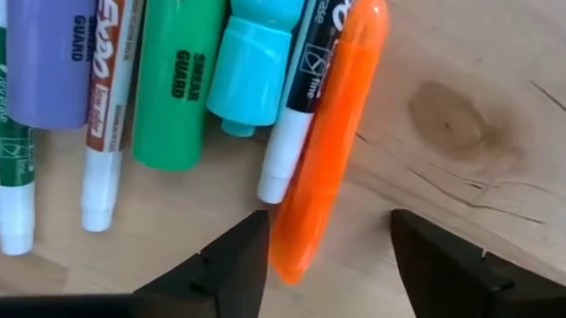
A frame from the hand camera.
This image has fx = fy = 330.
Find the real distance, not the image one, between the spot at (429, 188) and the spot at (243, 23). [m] 0.072
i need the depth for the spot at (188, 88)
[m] 0.084
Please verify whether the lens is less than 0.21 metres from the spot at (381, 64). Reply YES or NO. YES
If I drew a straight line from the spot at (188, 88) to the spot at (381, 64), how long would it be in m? 0.052
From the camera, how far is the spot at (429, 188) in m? 0.102
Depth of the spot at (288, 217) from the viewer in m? 0.103
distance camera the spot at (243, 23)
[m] 0.076
